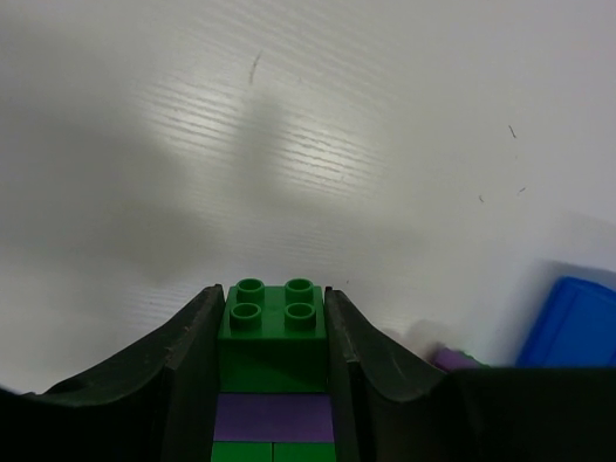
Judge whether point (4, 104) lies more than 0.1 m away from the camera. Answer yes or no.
Yes.
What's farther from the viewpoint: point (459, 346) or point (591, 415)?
Point (459, 346).
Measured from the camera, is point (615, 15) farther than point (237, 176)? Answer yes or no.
Yes.
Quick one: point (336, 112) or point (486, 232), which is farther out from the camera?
Point (486, 232).
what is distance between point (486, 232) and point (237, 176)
About 0.203 m.
